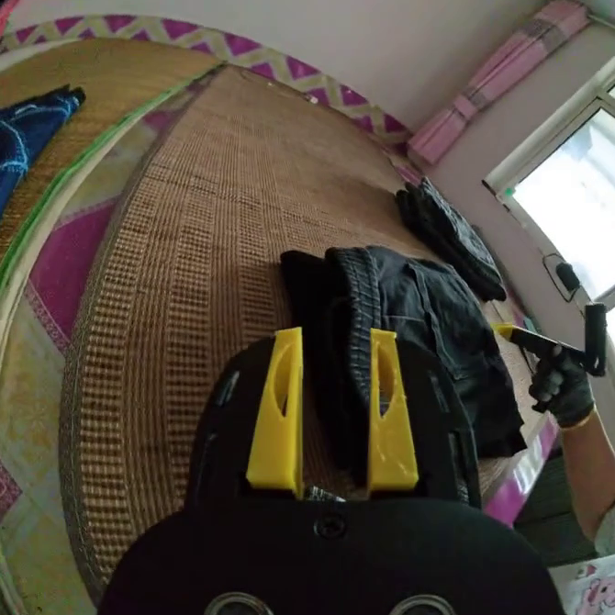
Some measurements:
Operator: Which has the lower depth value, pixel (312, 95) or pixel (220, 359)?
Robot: pixel (220, 359)
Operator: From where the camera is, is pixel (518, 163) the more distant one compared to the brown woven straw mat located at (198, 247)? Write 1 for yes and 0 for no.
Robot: 1
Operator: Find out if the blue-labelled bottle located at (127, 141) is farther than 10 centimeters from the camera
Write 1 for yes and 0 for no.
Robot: No blue-labelled bottle in view, so I can't say.
